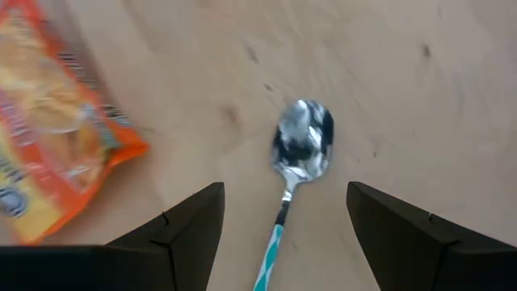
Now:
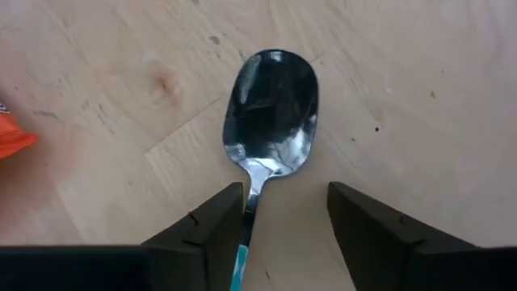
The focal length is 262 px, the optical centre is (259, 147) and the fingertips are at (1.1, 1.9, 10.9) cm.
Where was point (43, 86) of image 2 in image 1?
[150, 111]
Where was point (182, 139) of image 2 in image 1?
[241, 152]
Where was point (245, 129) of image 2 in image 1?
[286, 149]
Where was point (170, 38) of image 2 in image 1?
[238, 85]
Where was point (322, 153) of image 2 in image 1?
[337, 167]
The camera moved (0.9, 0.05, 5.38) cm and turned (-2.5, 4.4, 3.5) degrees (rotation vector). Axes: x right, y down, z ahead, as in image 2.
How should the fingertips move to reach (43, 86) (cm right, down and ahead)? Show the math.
In image 1: (150, 111)
Lens distortion: small
Without the rotation = (150, 111) rotated by (2.5, -4.4, -3.5) degrees = (122, 105)
Disparity in x = 122 − 43 = 79 px
Pixels from centre = 122 − 259 = -137 px
Depth = (focal length × move right − pixels from centre × move ahead) ÷ disparity = (262 × 0.9 − (-137) × 5.38) ÷ 79 = (235.8 − (-737.06)) ÷ 79 = 972.86 ÷ 79 = 12.3 cm
Right of the camera ≈ -10.3 cm
Down from the camera ≈ -2.9 cm
Offset = (right, down, depth) − fingertips = (-10.3, -2.9, 12.3) − (1.1, 1.9, 10.9) = (-11.4, -4.8, 1.4) cm
Would the fingertips close on that exact spot? no
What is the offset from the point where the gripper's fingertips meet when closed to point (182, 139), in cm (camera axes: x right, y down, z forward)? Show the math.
In image 1: (241, 152)
Lens distortion: small
Without the rotation = (241, 152) rotated by (2.5, -4.4, -3.5) degrees = (221, 142)
Disparity in x = 221 − 182 = 39 px
Pixels from centre = 221 − 259 = -38 px
Depth = (focal length × move right − pixels from centre × move ahead) ÷ disparity = (262 × 0.9 − (-38) × 5.38) ÷ 39 = (235.8 − (-204.44)) ÷ 39 = 440.24 ÷ 39 = 11.3 cm
Right of the camera = (x − centre x) × depth ÷ focal length = (182 − 259) × 11.3 ÷ 262 = -3.3 cm
Down from the camera = (y − centre y) × depth ÷ focal length = (139 − 147) × 11.3 ÷ 262 = -0.3 cm
Offset = (right, down, depth) − fingertips = (-3.3, -0.3, 11.3) − (1.1, 1.9, 10.9) = (-4.4, -2.2, 0.4) cm
Would the fingertips close on that exact spot? no
